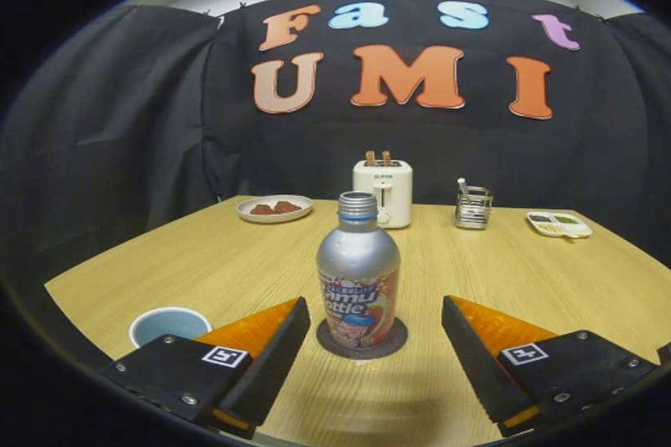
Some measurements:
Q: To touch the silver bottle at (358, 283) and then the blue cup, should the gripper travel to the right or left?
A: left
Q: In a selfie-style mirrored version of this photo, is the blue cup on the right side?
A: yes
